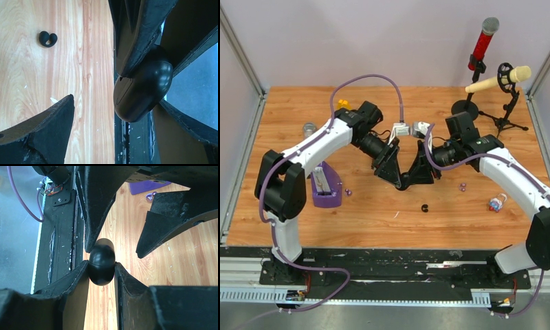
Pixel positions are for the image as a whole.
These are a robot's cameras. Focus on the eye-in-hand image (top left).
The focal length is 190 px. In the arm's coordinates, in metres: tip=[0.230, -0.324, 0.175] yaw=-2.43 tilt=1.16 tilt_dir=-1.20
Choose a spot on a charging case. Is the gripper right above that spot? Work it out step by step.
Charging case: at (143, 87)
Going straight down, the gripper lands at: (112, 100)
Gap right in the image: about -0.008 m (measured parallel to the ground, though from here the point appears right of the landing spot)
Gap up in the image: about 0.007 m
Image right, in the arm's axes = (cos(yaw), sin(yaw)) = (cos(-2.43), sin(-2.43)) = (-0.757, -0.653)
Image up, in the arm's axes = (-sin(yaw), cos(yaw)) = (0.653, -0.757)
Move = gap right * image right + gap up * image up = -0.008 * (-0.757, -0.653) + 0.007 * (0.653, -0.757) = (0.011, 0.000) m
New position = tip + move = (0.230, -0.324) + (0.011, 0.000) = (0.241, -0.324) m
Distance to move = sqrt(0.011^2 + 0.000^2) = 0.011 m
Lined up (within 0.02 m)? 0.011 < 0.02, so yes
